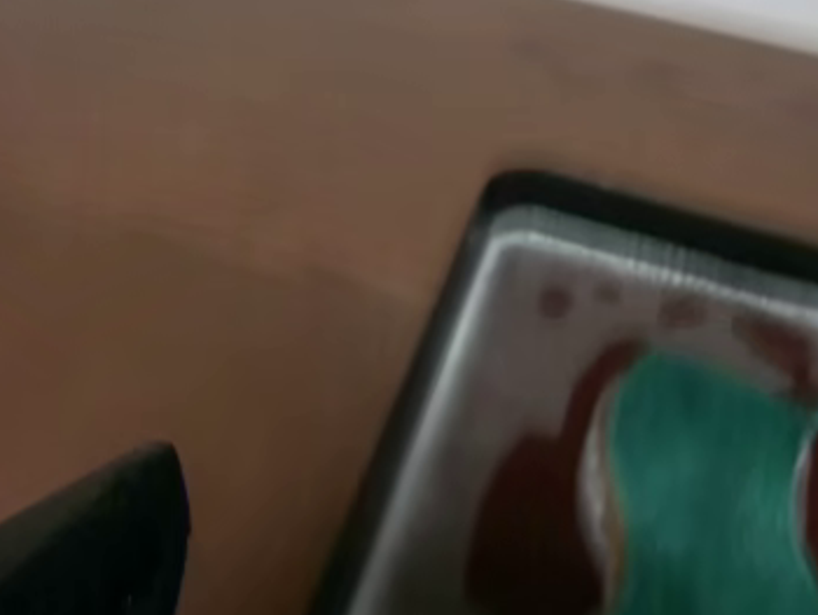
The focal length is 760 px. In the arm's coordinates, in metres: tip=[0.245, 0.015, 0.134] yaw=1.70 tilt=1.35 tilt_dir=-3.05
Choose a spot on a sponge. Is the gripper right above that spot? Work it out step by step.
Sponge: at (709, 482)
Where the gripper would land: below the picture
Error right in the picture ≈ 0.093 m
Error up in the picture ≈ 0.090 m
Picture right, in the arm's axes = (cos(yaw), sin(yaw)) = (cos(1.70), sin(1.70)) = (-0.129, 0.992)
Picture up, in the arm's axes = (-sin(yaw), cos(yaw)) = (-0.992, -0.129)
Move = error right * picture right + error up * picture up = 0.093 * (-0.129, 0.992) + 0.090 * (-0.992, -0.129) = (-0.101, 0.081) m
Target = tip + move = (0.245, 0.015) + (-0.101, 0.081) = (0.144, 0.096) m
Length of the move = sqrt((-0.101)^2 + 0.081^2) = 0.129 m
Lined up (within 0.02 m)? 0.129 >= 0.02, so no
